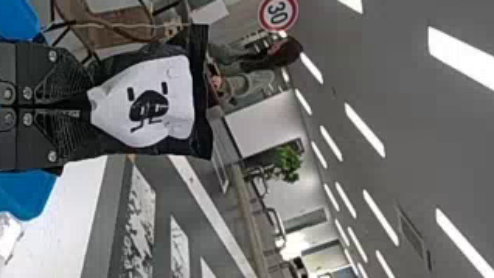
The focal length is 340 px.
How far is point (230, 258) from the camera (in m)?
4.941
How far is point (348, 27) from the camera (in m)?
4.422
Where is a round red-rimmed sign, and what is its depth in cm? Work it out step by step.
Position in the image: (280, 6)
Edge pixels: (258, 12), (299, 12)
Size in pixels = 299 − 258 = 41 px
Actual size ≈ 45.0 cm
Depth = focal length × actual size ÷ size in pixels = 340 × 45.0 ÷ 41 = 373.2 cm
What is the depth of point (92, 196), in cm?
67.0
